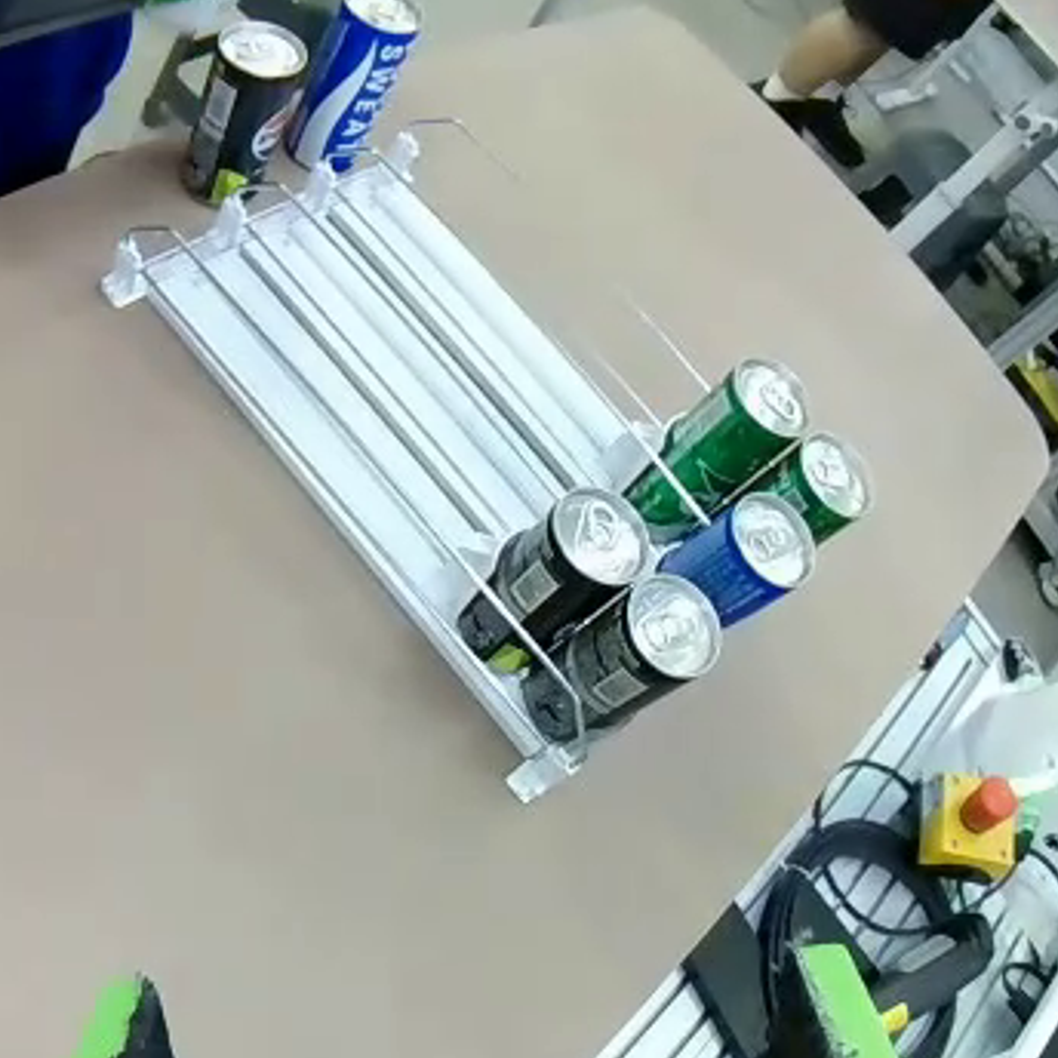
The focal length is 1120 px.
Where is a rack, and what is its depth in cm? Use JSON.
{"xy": [429, 413], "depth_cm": 64.6}
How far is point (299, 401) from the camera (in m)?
0.616
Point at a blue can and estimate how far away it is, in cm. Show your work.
Location: (748, 558)
Endpoints: (715, 521), (774, 600)
Apparent span = √((774 − 715)² + (600 − 521)²) = 99 px
True span ≈ 4.8 cm
Distance from the camera = focal length × true span ÷ apparent span = 1120 × 4.8 ÷ 99 = 54.3 cm
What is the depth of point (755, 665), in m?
0.681
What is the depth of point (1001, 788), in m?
0.788
